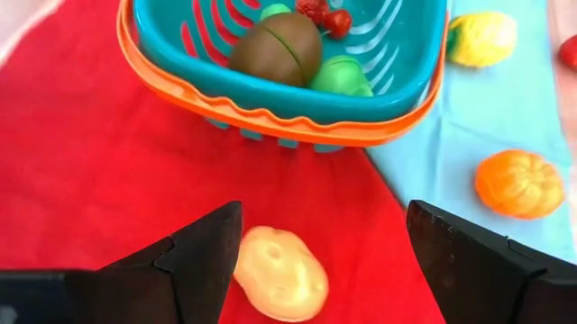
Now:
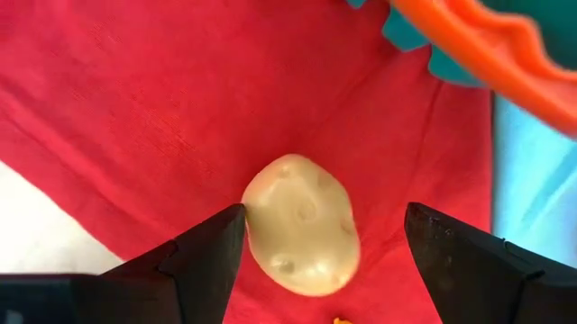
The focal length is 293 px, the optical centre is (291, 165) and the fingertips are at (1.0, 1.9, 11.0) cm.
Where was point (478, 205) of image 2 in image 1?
[392, 214]
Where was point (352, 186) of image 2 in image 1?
[304, 235]
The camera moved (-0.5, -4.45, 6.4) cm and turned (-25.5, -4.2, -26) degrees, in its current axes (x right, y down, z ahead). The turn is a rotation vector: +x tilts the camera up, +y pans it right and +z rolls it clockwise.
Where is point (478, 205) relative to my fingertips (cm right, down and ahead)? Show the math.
In image 1: (392, 214)
Lens distortion: small
Without the rotation = (392, 214) rotated by (25.5, 4.2, 26) degrees = (412, 131)
Disparity in y = 131 - 205 = -74 px
Pixels from centre = 131 - 165 = -34 px
Depth = (focal length * move down - pixels from centre * move ahead) / disparity = (293 * (-4.45) - (-34) * 6.4) / (-74) = (-1303.85 - (-217.6)) / (-74) = -1086.25 / (-74) = 14.7 cm
Right of the camera = (x - centre x) * depth / focal length = (478 - 291) * 14.7 / 293 = 9.4 cm
Down from the camera = (y - centre y) * depth / focal length = (205 - 165) * 14.7 / 293 = 2.0 cm
From the fingertips = (right, down, depth) - fingertips = (9.4, 2.0, 14.7) - (1.0, 1.9, 11.0) = (8.4, 0.1, 3.7) cm
Between the fingers? no
